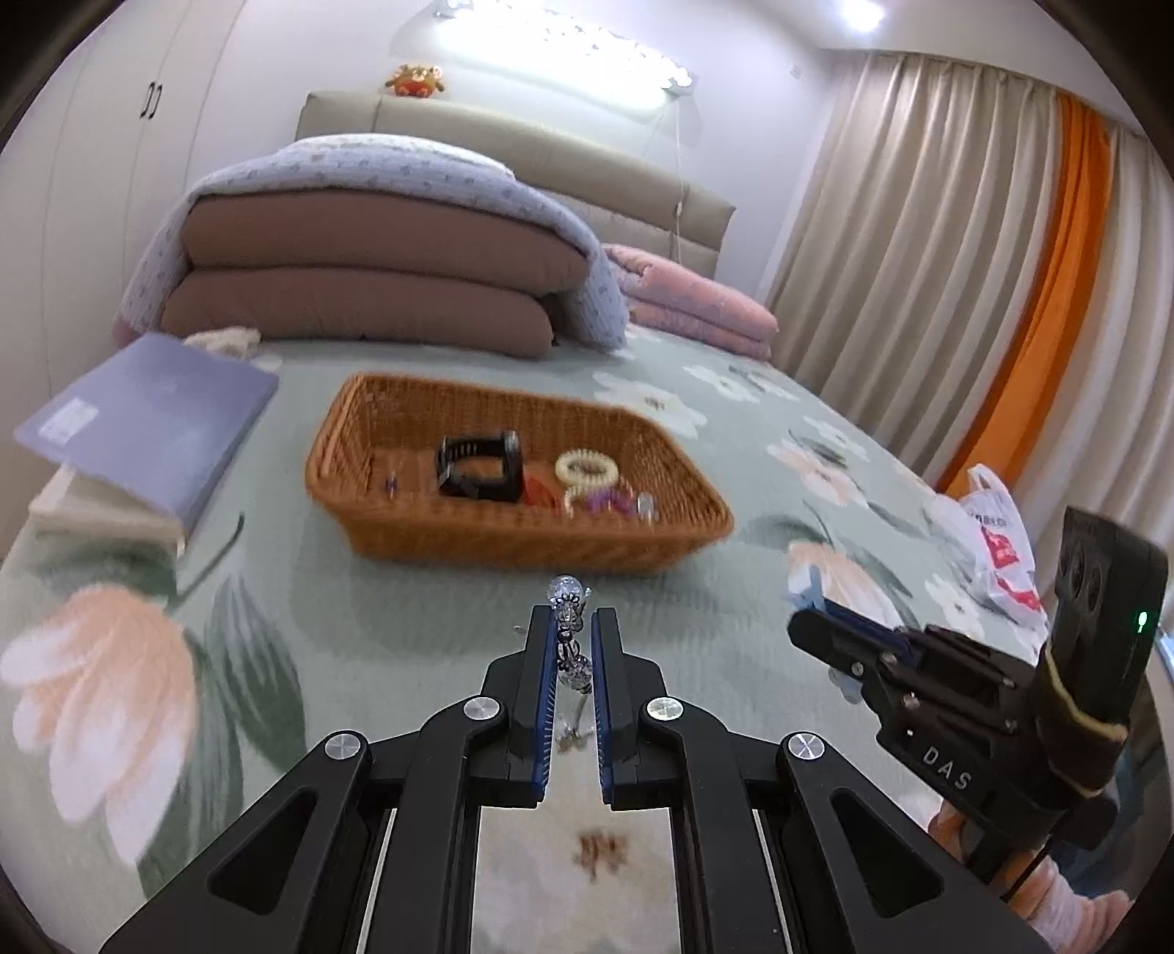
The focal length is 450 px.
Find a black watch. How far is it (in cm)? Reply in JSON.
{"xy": [503, 488], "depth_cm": 29.4}
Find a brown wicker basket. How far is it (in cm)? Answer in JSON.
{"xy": [381, 419], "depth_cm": 35.0}
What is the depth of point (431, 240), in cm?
52.5
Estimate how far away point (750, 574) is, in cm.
38.0
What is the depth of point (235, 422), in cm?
30.4
